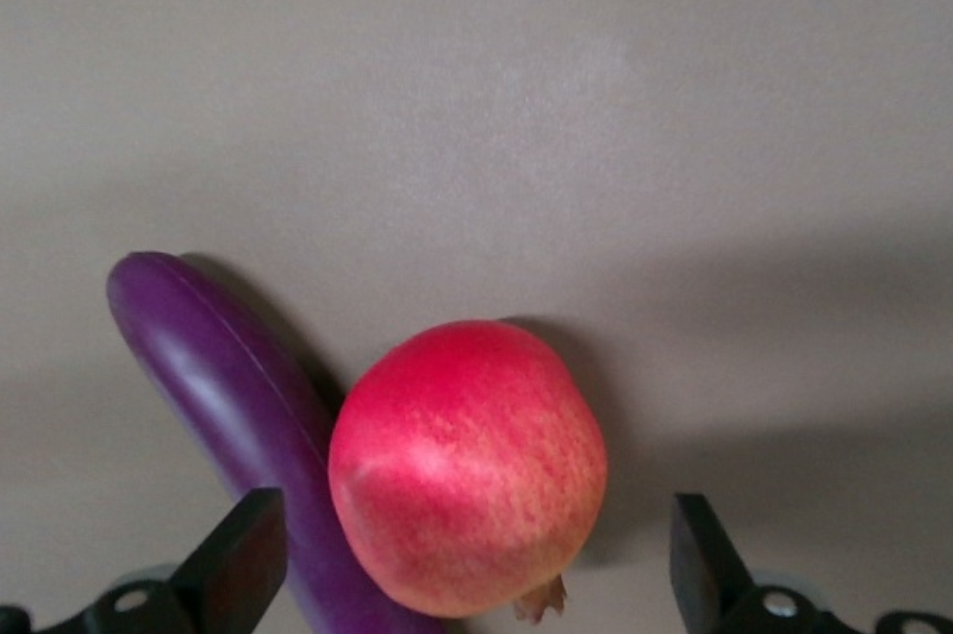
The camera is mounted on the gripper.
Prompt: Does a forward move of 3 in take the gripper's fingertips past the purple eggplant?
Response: Yes.

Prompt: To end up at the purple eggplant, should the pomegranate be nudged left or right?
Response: Left.

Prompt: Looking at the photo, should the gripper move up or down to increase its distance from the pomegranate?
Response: Down.

